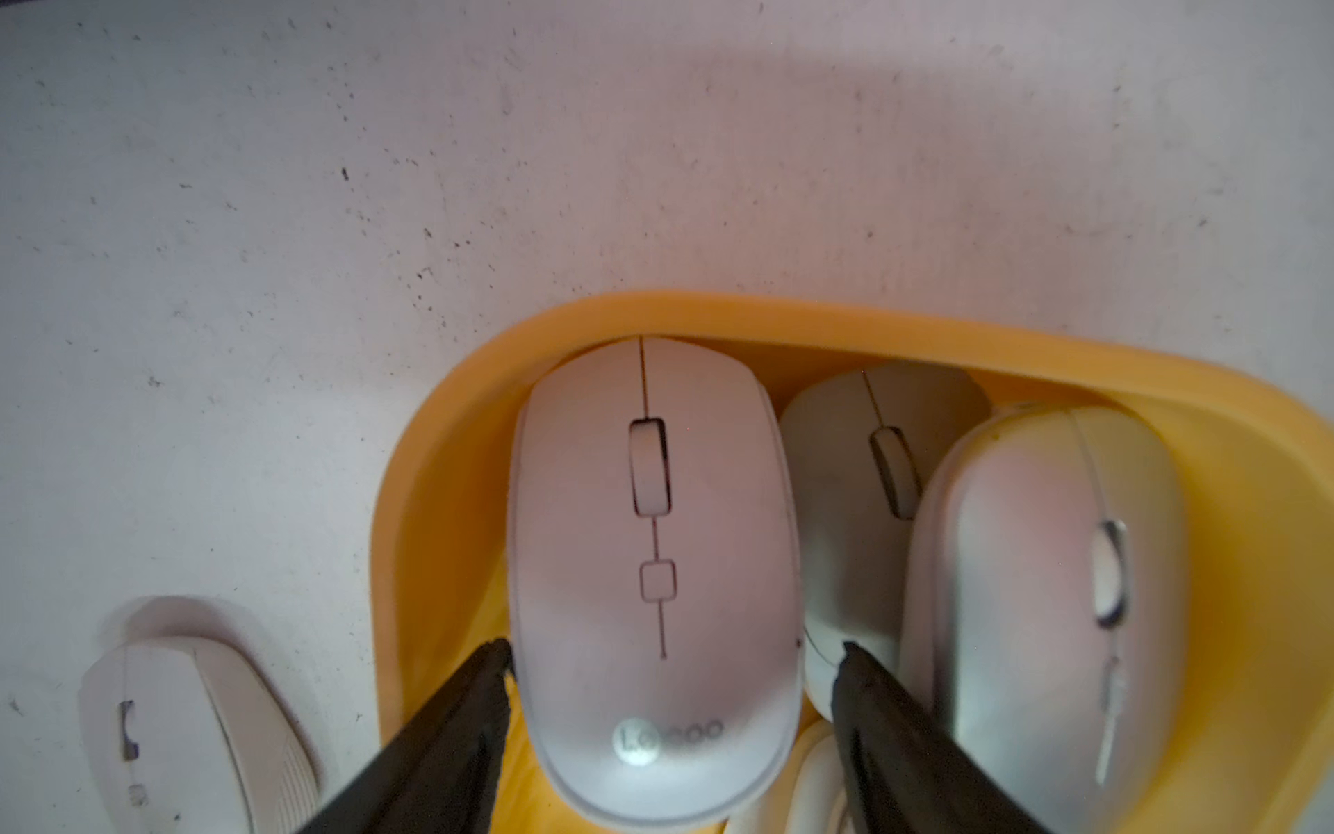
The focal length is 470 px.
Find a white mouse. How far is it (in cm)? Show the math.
Position in the image: (1049, 577)
Opposite edges: (906, 603), (1186, 631)
Size in pixels = √((1186 − 906)² + (631 − 603)²) = 281 px
Actual size ≈ 5.1 cm
Depth = focal length × actual size ÷ size in pixels = 470 × 5.1 ÷ 281 = 8.5 cm
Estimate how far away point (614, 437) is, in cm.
8.8
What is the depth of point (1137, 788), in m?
0.088
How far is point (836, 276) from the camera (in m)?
0.126
